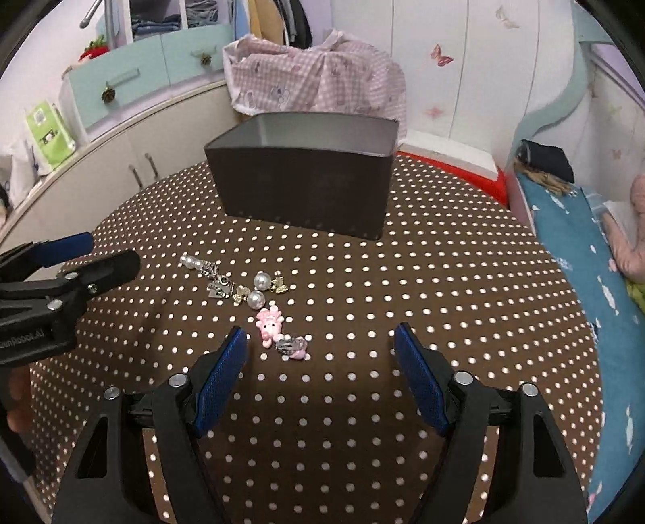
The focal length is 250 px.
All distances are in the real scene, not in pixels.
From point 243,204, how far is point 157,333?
12.4 centimetres

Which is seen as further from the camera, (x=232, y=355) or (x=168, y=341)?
(x=168, y=341)

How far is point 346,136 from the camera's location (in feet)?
0.71

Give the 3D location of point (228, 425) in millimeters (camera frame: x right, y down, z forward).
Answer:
(-46, 82, 104)

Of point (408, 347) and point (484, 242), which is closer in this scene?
point (408, 347)

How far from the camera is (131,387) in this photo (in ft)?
0.37

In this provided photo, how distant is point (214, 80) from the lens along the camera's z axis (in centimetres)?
78.2

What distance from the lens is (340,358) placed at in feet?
0.42

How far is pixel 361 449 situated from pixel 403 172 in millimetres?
262

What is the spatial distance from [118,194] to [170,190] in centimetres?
56.9

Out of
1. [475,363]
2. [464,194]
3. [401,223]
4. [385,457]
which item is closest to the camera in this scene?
[385,457]

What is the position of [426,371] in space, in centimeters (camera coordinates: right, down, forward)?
(3.9, 3.7, 7.8)

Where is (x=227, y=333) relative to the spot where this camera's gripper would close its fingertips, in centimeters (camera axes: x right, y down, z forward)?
(-5.6, 0.3, 1.1)

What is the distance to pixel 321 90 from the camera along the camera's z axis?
63.4 cm

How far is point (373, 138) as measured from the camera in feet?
0.68

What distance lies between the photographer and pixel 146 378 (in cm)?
11.8

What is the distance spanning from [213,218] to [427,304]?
0.634 feet

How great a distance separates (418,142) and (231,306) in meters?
1.29

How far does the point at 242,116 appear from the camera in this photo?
2.990ft

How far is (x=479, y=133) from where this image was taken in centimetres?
104.8

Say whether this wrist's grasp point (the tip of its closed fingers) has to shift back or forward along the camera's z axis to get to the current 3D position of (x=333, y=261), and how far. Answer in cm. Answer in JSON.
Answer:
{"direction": "forward", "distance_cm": 4.4}

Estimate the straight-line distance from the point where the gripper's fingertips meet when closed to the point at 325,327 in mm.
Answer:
12

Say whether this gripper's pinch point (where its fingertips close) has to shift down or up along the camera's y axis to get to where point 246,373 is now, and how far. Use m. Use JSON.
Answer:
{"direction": "down", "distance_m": 0.021}

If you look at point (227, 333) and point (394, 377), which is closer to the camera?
point (394, 377)

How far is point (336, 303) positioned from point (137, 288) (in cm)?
16.2

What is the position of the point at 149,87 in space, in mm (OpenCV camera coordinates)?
(-610, -655, 564)

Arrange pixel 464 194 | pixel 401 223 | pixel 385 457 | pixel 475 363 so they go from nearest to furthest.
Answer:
1. pixel 385 457
2. pixel 475 363
3. pixel 401 223
4. pixel 464 194
